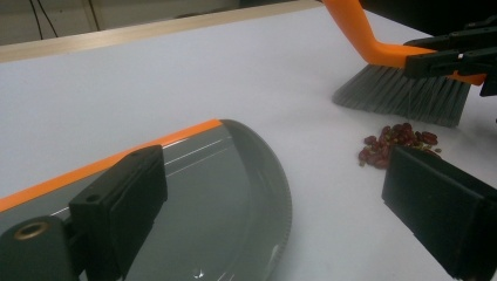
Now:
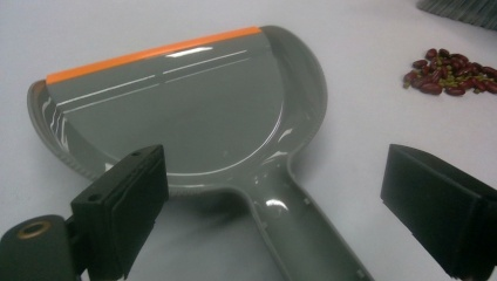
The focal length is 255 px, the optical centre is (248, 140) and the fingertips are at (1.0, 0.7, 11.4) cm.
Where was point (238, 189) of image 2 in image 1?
out of view
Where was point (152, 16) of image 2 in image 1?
[114, 117]
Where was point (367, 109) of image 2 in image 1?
[331, 194]
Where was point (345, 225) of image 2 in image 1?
out of view
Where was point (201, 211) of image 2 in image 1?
out of view
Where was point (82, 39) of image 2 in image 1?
[40, 151]
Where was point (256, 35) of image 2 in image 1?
[218, 127]
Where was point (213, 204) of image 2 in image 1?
out of view
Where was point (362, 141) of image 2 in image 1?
[332, 231]
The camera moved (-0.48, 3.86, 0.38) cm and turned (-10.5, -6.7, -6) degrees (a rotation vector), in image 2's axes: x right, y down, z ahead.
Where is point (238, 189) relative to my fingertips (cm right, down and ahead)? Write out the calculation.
In image 1: out of view, so can't triangulate
Depth by eye ~ 14.8 cm
Right of the camera = (x - centre x) * depth / focal length = (238 - 248) * 14.8 / 255 = -0.6 cm
Down from the camera = (y - centre y) * depth / focal length = (189 - 140) * 14.8 / 255 = 2.8 cm
From the fingertips = (right, down, depth) - fingertips = (-0.6, 2.8, 14.8) - (1.0, 0.7, 11.4) = (-1.6, 2.1, 3.4) cm
Between the fingers? no
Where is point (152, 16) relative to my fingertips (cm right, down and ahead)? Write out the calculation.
In image 1: (114, 117)
Lens distortion: small
Without the rotation = (114, 117) rotated by (10.5, 6.7, 6) degrees = (151, 59)
Shift in y = 59 - 16 = 43 px
Pixels from centre = 59 - 140 = -81 px
Depth = (focal length * move down - pixels from centre * move ahead) / shift = (255 * 3.86 - (-81) * 0.38) / 43 = (984.3 - (-30.78)) / 43 = 1015.08 / 43 = 23.6 cm
Right of the camera = (x - centre x) * depth / focal length = (152 - 248) * 23.6 / 255 = -8.9 cm
Down from the camera = (y - centre y) * depth / focal length = (16 - 140) * 23.6 / 255 = -11.5 cm
From the fingertips = (right, down, depth) - fingertips = (-8.9, -11.5, 23.6) - (1.0, 0.7, 11.4) = (-9.9, -12.2, 12.2) cm
Between the fingers? no
